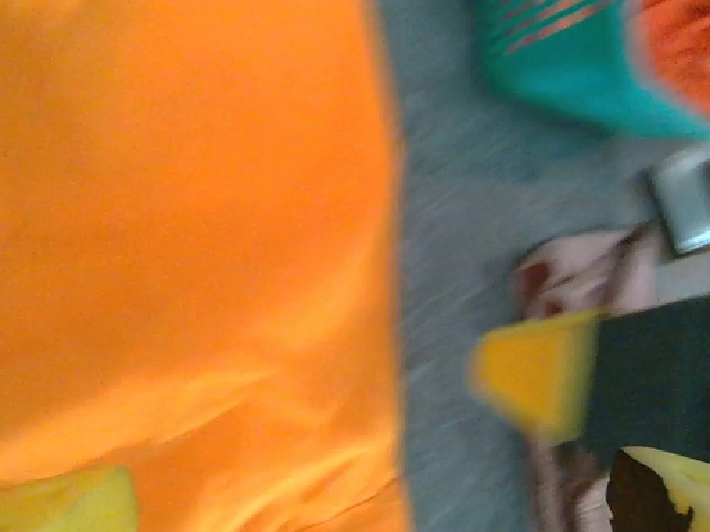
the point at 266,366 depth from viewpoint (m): 0.182
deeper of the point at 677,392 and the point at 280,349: point at 280,349
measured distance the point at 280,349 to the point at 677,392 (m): 0.119
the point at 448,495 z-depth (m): 0.326
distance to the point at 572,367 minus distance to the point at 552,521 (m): -0.231
